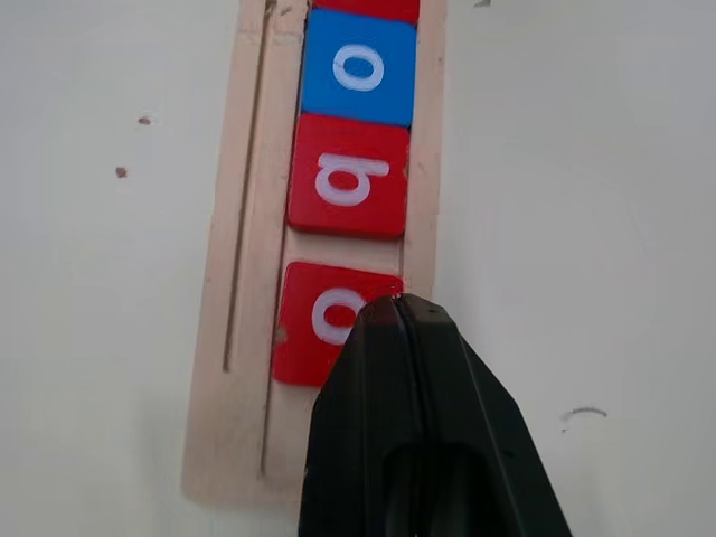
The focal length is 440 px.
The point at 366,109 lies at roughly 0.124 m from the camera.
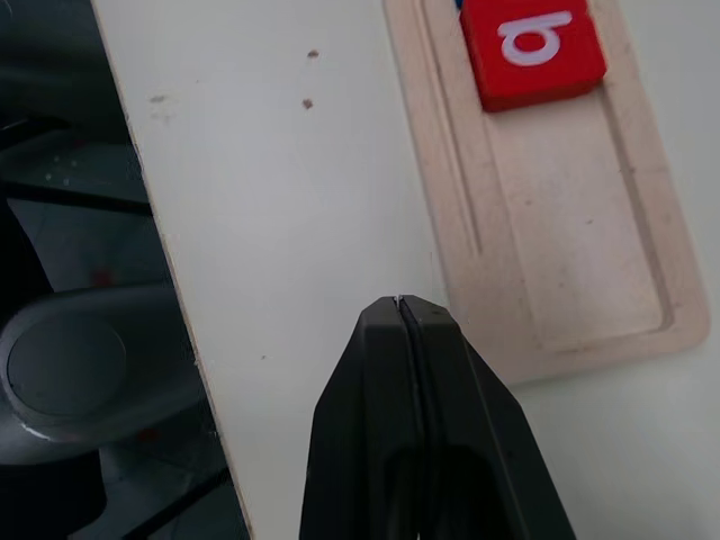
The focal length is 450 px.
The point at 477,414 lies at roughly 0.062 m from the camera.
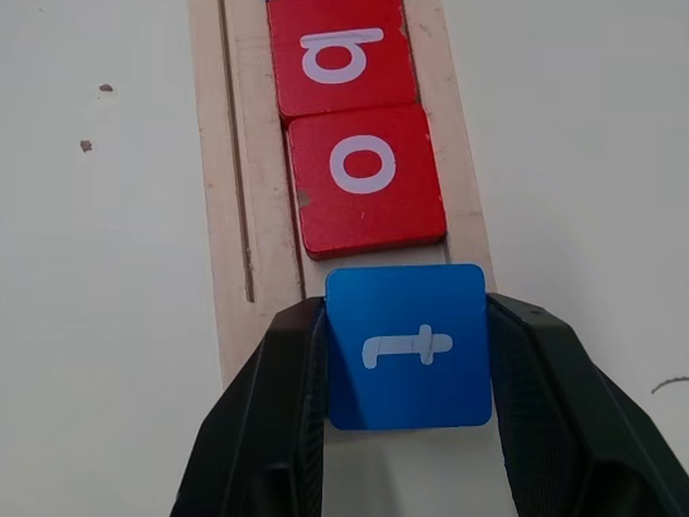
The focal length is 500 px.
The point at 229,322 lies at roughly 0.109 m from the camera.
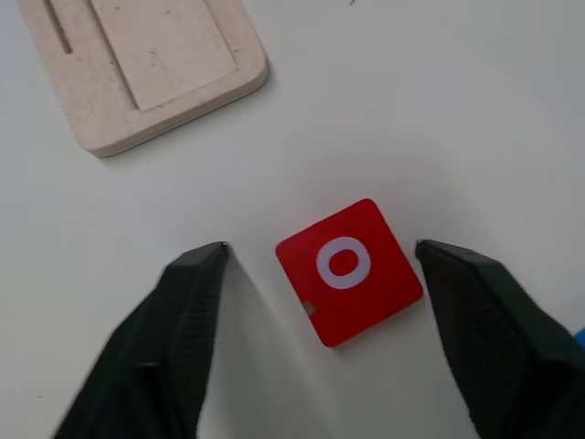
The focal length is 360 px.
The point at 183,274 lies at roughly 0.075 m from the camera.
